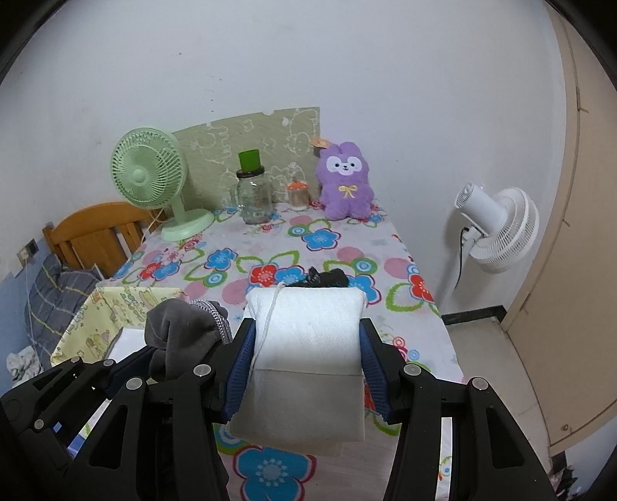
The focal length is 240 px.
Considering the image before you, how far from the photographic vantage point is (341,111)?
1.820ft

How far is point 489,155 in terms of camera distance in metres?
0.578

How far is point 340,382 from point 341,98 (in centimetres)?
67.2

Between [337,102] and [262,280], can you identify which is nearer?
[262,280]

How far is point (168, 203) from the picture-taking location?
20.48 inches

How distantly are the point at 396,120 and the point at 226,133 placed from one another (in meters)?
0.494

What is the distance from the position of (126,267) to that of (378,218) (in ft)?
2.232

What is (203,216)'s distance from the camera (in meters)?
0.643

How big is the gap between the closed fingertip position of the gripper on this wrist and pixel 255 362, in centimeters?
3.7

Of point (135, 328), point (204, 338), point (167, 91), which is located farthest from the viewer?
point (167, 91)

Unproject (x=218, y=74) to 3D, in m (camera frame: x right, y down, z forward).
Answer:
(-0.247, -0.531, 0.476)

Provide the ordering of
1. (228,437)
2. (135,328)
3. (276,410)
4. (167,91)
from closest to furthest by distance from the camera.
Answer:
1. (276,410)
2. (228,437)
3. (135,328)
4. (167,91)

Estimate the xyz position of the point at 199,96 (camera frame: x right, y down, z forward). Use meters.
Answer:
(-0.311, -0.485, 0.512)

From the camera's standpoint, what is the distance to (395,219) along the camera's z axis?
74.8 centimetres

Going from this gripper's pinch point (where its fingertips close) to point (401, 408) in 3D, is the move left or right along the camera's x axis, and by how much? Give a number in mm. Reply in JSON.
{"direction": "right", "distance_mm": 30}

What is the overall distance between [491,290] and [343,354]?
128.5cm

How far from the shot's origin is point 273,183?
686mm

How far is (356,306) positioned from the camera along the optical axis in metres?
0.119

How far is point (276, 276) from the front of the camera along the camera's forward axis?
1.409ft

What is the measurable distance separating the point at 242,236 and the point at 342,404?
1.682 feet

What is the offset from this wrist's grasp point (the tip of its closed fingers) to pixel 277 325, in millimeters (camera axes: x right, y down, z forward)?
(-15, -7, -18)

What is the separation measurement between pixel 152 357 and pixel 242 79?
68.7 cm

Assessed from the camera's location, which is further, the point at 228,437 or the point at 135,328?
the point at 135,328

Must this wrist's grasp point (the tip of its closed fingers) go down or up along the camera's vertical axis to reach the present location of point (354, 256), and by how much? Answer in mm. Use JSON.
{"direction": "up", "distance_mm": 51}

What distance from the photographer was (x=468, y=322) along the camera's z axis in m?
1.098

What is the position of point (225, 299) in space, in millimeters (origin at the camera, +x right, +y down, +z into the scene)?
(-140, 60, 388)

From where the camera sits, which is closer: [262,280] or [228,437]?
[228,437]
